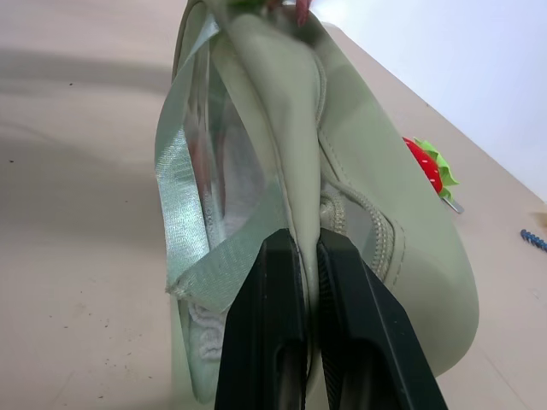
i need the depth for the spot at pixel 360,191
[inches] About 4.2 inches
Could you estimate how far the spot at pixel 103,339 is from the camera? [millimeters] About 179 millimeters
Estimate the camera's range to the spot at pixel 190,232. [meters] About 0.164 meters
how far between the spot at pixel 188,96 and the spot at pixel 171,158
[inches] About 1.4 inches
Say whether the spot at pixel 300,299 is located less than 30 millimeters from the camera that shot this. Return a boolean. False
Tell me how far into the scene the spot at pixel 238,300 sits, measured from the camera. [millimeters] About 69 millimeters
